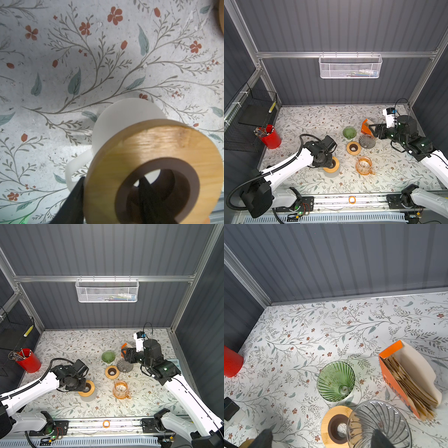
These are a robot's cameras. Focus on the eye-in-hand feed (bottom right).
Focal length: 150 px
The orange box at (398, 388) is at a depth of 0.299 m.
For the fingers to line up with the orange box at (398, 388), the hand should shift 0.159 m to the right.
